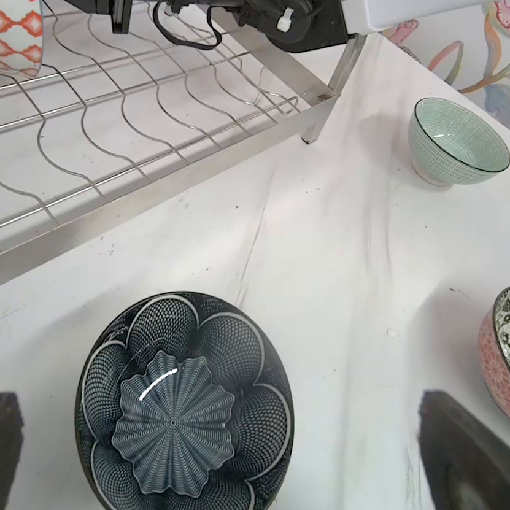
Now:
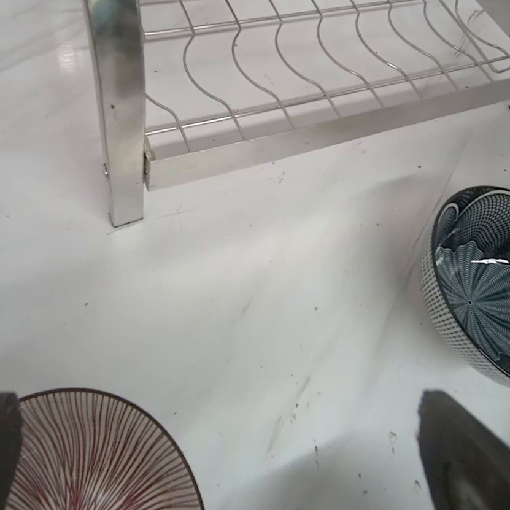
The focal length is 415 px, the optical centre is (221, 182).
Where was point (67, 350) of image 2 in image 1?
out of view
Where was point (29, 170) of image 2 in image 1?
out of view
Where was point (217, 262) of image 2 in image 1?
[53, 354]
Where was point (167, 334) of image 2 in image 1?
hidden
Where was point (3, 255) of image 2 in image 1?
out of view
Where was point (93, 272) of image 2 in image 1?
out of view
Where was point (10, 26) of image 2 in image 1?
out of view
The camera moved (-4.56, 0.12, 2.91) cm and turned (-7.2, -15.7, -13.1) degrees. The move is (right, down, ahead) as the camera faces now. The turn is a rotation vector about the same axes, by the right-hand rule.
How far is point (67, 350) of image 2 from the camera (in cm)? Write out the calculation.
In image 1: out of view, so can't triangulate
Depth by eye: about 23.0 cm
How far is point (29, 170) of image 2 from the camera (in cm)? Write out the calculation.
In image 1: out of view, so can't triangulate
Depth by eye: about 27.8 cm
